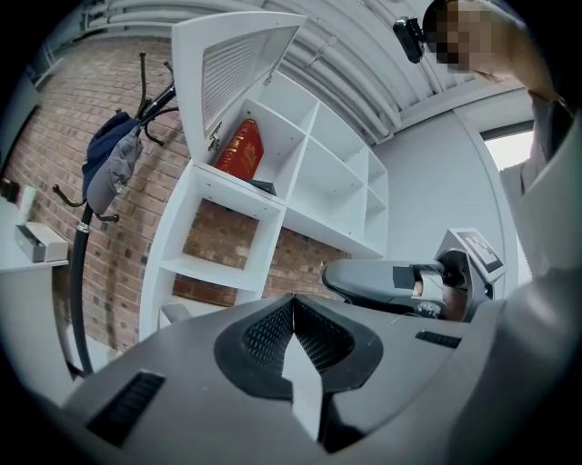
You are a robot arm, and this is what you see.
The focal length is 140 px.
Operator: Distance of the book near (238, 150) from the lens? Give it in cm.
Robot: about 41.6 centimetres
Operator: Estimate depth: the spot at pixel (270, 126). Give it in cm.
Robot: about 48.7 centimetres
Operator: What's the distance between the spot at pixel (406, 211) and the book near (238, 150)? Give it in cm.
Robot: about 136.8 centimetres
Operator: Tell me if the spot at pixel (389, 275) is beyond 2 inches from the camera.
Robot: yes
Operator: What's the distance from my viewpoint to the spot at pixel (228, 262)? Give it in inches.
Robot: about 24.2 inches
